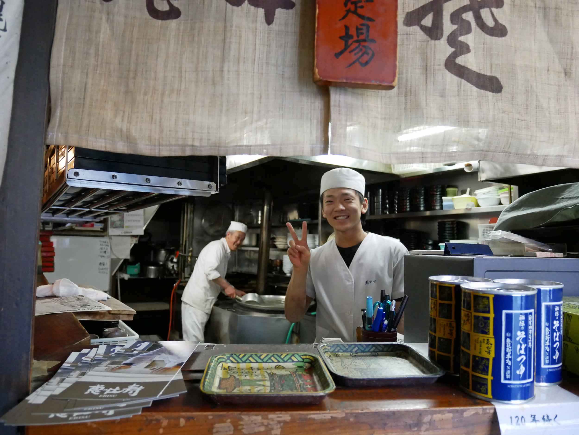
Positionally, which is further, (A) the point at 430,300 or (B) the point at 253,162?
(B) the point at 253,162

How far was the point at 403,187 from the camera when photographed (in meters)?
5.19

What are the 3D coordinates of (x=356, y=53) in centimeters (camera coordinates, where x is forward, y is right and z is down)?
(105, 19, -46)

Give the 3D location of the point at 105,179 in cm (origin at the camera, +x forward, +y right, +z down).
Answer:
(156, -77, -16)

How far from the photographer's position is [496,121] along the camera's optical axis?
1160 mm

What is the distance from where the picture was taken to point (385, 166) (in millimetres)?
4742

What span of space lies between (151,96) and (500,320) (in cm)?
107

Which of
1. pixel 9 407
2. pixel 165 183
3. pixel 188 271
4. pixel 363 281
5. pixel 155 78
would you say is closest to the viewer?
pixel 9 407

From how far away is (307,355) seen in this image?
1096 millimetres

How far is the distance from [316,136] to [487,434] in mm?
869

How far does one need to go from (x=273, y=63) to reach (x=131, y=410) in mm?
970

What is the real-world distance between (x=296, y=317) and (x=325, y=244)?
2.11ft

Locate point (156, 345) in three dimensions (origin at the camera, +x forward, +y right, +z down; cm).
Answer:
(127, -46, 44)

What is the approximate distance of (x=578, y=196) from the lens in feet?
5.65

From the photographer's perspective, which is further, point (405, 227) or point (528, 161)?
point (405, 227)

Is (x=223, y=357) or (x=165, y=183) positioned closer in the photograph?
(x=223, y=357)

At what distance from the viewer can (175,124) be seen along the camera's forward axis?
3.46 ft

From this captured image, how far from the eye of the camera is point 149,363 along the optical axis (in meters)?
1.07

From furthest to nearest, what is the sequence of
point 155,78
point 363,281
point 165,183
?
point 363,281
point 165,183
point 155,78

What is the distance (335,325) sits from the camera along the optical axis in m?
2.46

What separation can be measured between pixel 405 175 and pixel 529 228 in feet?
10.0

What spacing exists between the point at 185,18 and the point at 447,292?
3.57ft

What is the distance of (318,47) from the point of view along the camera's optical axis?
1043 mm
